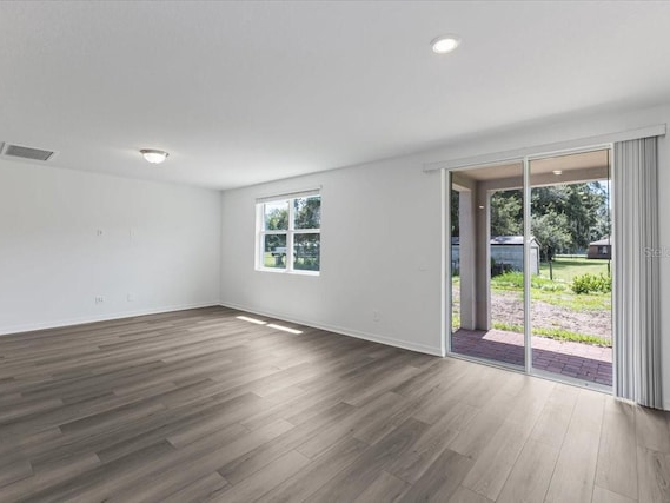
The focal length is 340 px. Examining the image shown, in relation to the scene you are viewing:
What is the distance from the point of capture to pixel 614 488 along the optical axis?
1859mm

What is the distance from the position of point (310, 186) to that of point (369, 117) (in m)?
2.53

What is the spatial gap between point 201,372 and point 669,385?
4112 millimetres

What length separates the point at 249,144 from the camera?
395 cm

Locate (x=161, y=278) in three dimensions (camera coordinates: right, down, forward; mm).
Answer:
(-3359, 524, 6405)

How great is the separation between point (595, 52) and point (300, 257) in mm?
4609

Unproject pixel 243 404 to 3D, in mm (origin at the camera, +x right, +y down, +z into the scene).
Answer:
(-757, 1255, 2732)

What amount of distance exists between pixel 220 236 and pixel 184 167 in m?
2.41

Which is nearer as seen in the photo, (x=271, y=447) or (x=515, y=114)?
(x=271, y=447)

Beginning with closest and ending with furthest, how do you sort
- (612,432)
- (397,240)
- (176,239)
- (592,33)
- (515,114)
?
1. (592,33)
2. (612,432)
3. (515,114)
4. (397,240)
5. (176,239)

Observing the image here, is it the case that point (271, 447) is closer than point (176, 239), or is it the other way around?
point (271, 447)

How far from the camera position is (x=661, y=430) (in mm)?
2454

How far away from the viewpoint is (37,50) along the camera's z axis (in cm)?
205

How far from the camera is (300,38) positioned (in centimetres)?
195

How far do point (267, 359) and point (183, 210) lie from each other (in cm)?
423

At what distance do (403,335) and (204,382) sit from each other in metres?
2.47

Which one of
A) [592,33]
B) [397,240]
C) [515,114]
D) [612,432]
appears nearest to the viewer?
[592,33]

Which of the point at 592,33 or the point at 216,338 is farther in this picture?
the point at 216,338

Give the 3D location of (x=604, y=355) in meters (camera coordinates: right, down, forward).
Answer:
(2.56, 0.99, 3.27)

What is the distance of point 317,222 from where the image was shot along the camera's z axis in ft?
18.4

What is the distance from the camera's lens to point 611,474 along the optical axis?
1974 mm

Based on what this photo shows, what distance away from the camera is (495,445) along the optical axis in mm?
2231

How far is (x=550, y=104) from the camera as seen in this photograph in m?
2.88
